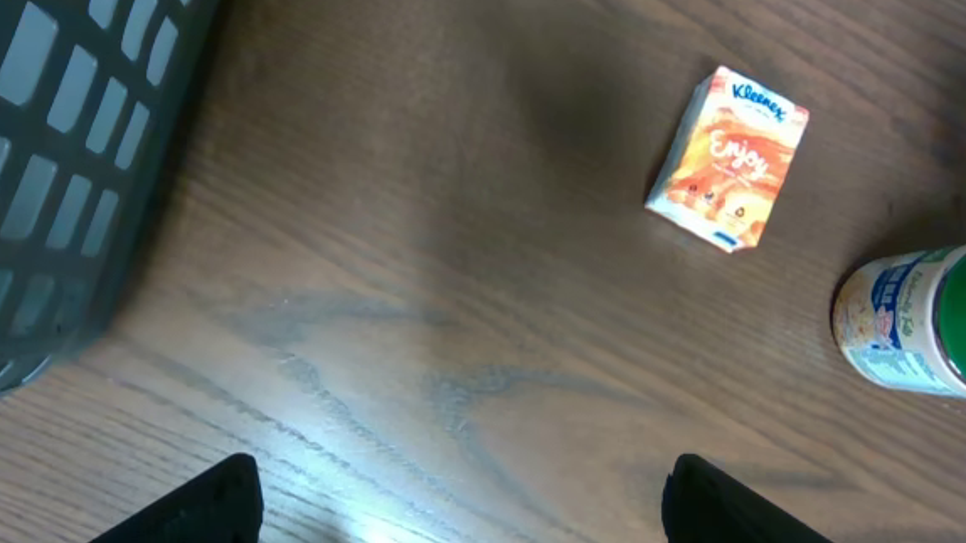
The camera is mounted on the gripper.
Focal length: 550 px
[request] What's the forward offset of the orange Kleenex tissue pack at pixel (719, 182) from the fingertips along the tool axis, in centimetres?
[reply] around 17.6cm
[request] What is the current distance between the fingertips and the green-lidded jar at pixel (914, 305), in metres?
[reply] around 0.237m
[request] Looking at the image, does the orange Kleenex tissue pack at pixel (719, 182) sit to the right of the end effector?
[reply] yep
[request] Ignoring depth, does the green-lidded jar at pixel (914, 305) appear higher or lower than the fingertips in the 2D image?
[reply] higher
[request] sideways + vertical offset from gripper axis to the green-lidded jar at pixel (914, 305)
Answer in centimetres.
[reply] right 19.3cm and down 3.4cm
